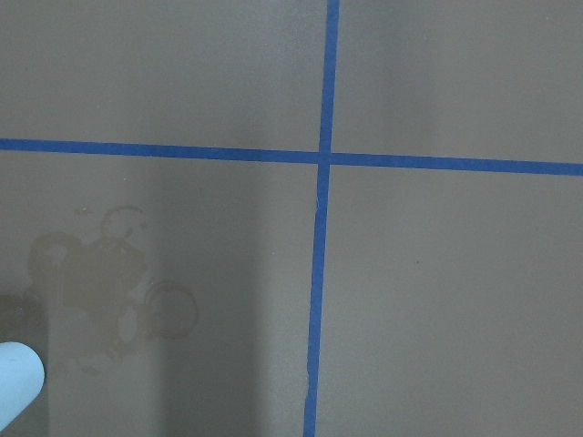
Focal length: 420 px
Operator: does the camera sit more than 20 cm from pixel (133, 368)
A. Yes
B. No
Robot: A
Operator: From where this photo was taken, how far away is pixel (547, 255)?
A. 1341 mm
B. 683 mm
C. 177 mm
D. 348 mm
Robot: D
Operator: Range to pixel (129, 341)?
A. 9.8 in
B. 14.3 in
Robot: B
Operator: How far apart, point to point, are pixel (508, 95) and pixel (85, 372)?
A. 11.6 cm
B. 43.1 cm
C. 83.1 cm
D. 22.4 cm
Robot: B
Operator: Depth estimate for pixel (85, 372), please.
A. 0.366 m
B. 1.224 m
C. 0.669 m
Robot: A
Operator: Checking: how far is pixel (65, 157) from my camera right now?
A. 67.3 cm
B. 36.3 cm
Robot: B
